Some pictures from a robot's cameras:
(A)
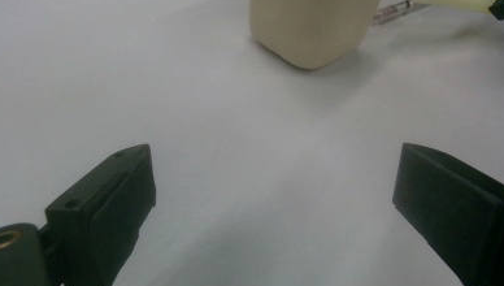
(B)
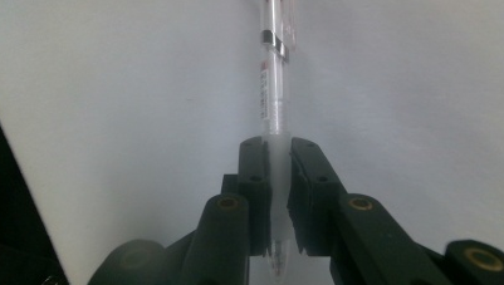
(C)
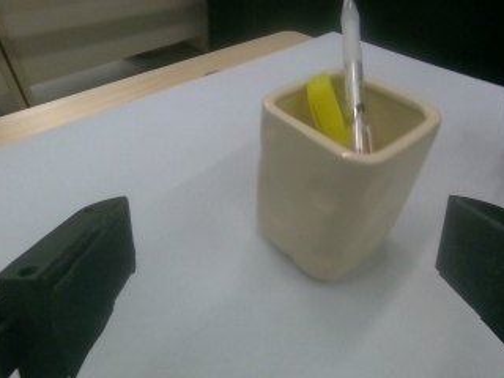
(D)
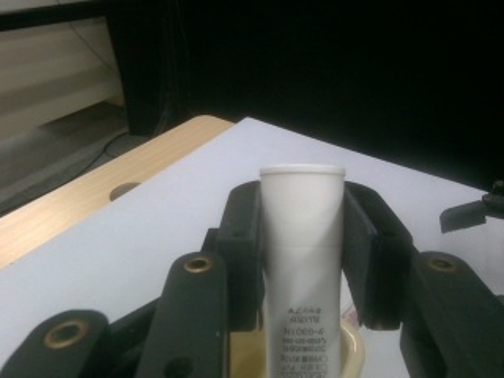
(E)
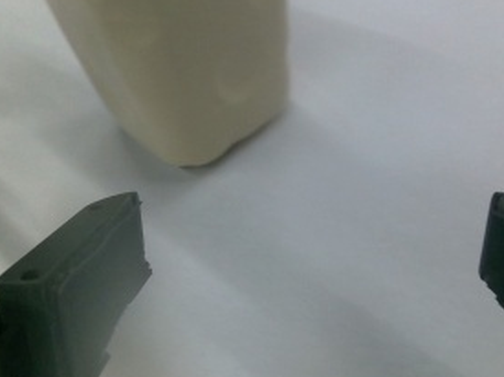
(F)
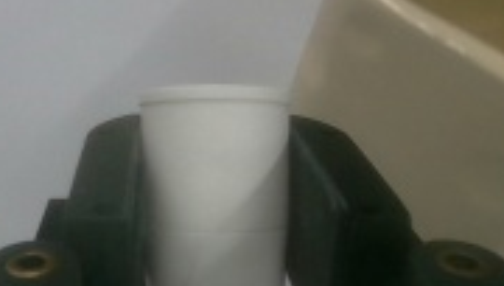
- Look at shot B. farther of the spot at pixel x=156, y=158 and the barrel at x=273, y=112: the spot at pixel x=156, y=158
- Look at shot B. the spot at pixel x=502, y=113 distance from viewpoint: 13.3cm
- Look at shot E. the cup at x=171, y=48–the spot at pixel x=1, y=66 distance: 20.1cm
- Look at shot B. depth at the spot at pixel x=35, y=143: 16.1cm
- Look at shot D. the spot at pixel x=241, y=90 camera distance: 115.6cm
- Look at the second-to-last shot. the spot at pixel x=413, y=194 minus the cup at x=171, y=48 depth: 3.4cm
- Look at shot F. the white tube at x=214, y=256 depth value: 8.2cm
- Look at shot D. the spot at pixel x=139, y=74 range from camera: 145.8cm
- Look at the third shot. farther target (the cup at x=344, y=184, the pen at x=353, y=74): the pen
